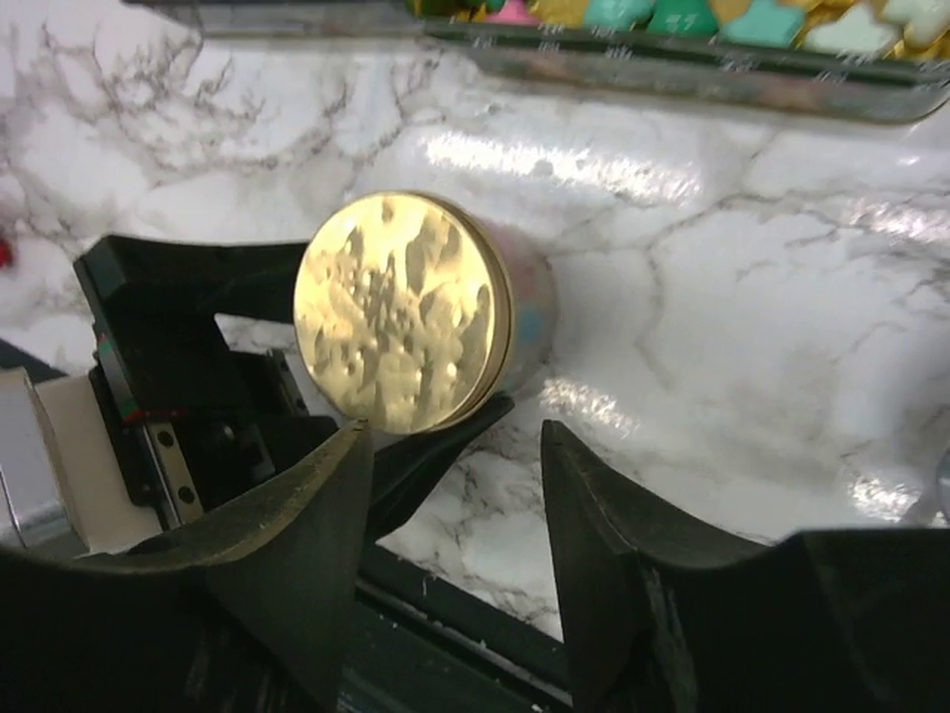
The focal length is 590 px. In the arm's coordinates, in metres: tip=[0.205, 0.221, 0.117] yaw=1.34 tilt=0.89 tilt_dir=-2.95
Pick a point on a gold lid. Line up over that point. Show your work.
Gold lid: at (404, 290)
Where the gripper would land: (576, 388)
Gap right in the image: about -0.037 m
Gap up in the image: about 0.040 m
Image right, in the arm's axes = (cos(yaw), sin(yaw)) = (cos(1.34), sin(1.34)) = (0.229, 0.973)
Image up, in the arm's axes = (-sin(yaw), cos(yaw)) = (-0.973, 0.229)
Move = gap right * image right + gap up * image up = -0.037 * (0.229, 0.973) + 0.040 * (-0.973, 0.229) = (-0.047, -0.027) m
Target = tip + move = (0.205, 0.221) + (-0.047, -0.027) = (0.158, 0.194) m
Distance to move = sqrt((-0.047)^2 + (-0.027)^2) = 0.054 m
Lined up before the move (within 0.02 m)? 0.054 >= 0.02, so no
